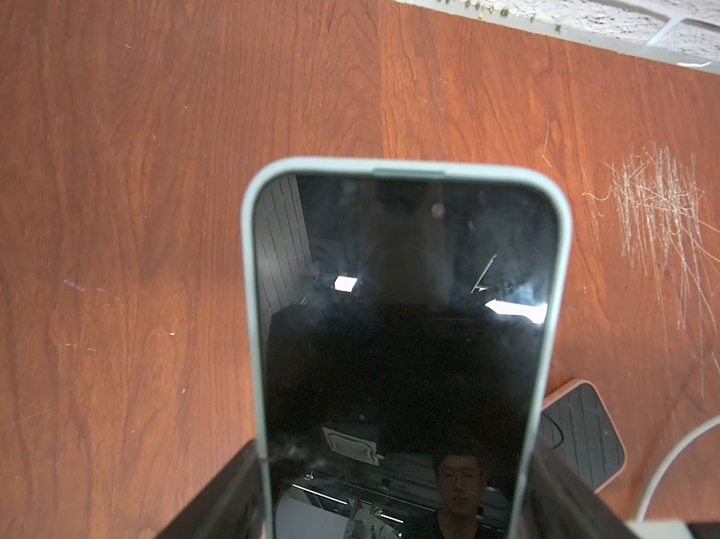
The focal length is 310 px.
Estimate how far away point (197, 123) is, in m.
0.232
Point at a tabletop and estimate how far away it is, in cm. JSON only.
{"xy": [100, 223], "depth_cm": 20.7}
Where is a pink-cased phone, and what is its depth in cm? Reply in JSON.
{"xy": [582, 432], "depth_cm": 25.5}
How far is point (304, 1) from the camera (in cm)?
27.1
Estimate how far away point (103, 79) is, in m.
0.223
